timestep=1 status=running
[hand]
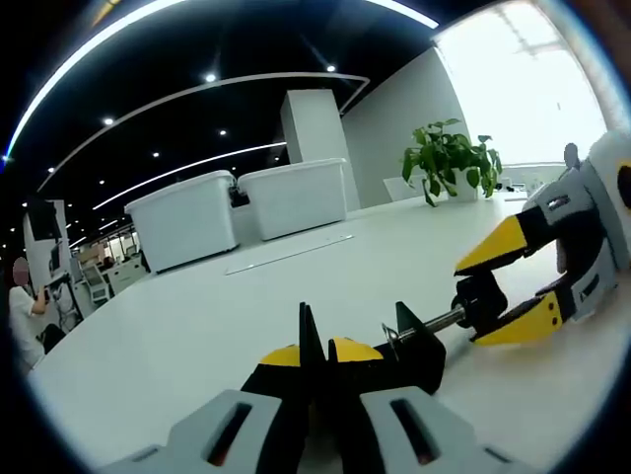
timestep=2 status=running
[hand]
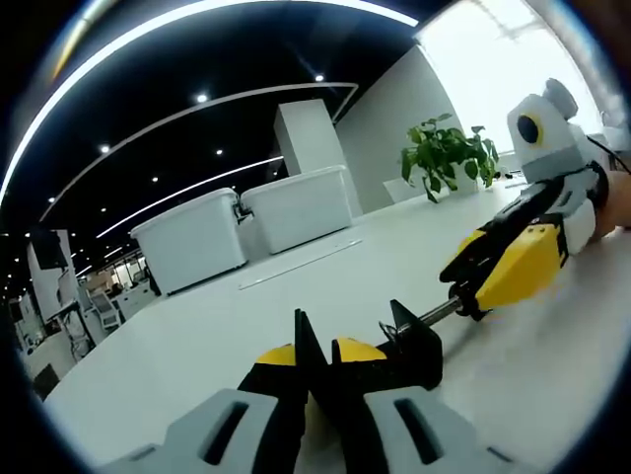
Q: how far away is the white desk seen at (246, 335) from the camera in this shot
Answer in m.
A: ~0.205 meters
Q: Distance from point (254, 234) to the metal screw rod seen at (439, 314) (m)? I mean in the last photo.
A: ~0.734 meters
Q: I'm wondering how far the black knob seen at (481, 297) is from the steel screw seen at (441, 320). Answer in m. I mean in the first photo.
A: ~0.025 meters
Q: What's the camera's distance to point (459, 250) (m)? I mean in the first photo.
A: ~0.245 meters
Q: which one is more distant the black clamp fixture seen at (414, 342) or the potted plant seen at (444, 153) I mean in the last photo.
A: The potted plant
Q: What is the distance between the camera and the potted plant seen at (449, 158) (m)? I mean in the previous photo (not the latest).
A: ~0.572 meters
